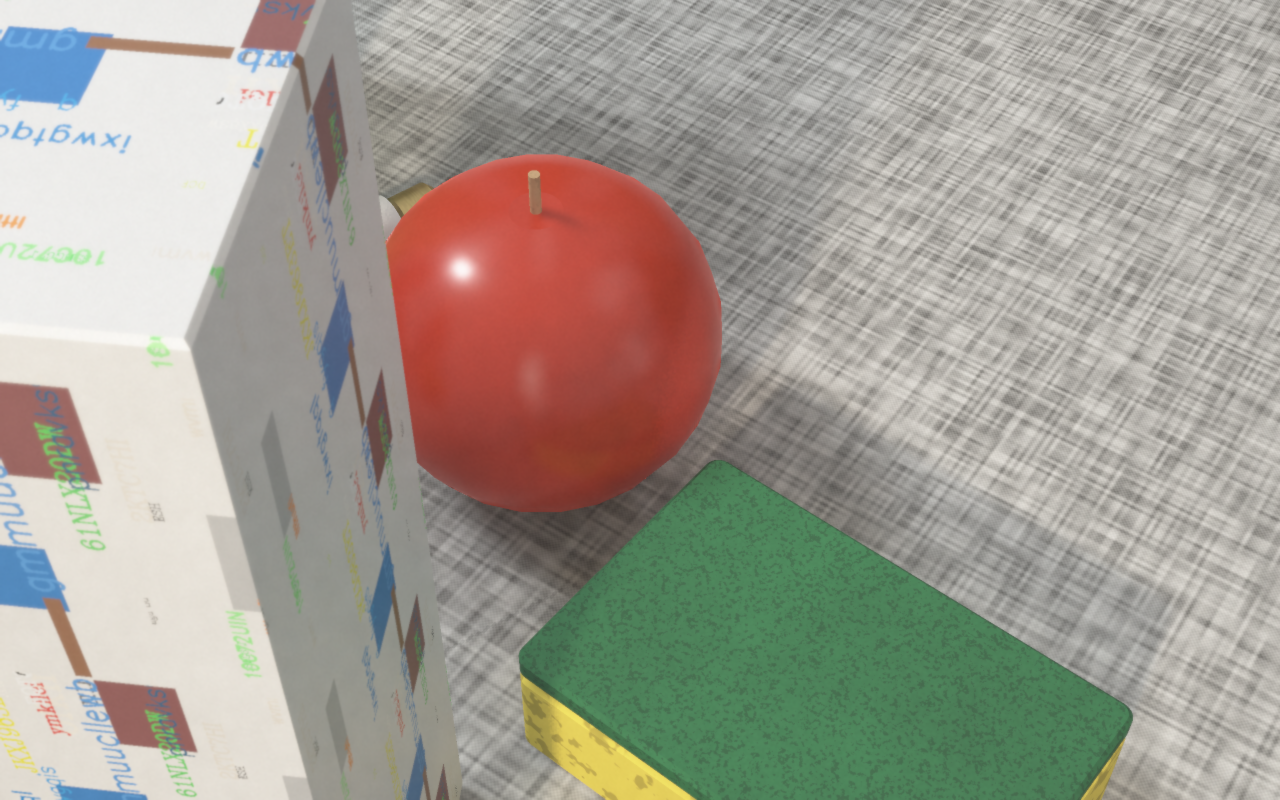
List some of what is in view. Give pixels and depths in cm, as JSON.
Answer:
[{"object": "sponge", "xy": [798, 672], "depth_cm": 35.4}]

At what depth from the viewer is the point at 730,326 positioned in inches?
18.17

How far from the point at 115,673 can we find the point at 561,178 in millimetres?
189

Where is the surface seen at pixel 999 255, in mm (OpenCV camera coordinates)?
(96, -38, 479)

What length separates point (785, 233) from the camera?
0.48 m

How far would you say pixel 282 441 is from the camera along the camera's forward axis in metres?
0.21

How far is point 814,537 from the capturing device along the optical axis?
1.234 ft

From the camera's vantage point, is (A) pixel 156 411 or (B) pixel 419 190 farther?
(B) pixel 419 190

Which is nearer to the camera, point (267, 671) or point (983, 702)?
point (267, 671)

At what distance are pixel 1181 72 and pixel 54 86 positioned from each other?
403 mm

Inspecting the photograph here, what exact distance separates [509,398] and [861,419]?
10.8 centimetres

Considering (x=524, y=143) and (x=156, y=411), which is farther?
(x=524, y=143)

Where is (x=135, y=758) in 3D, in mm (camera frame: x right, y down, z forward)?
(-68, 48, 241)

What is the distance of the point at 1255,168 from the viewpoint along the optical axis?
0.50 m

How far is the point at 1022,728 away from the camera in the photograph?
34.6 centimetres

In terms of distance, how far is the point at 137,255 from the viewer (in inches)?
7.25

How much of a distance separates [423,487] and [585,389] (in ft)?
0.24

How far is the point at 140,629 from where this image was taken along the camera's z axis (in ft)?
0.71
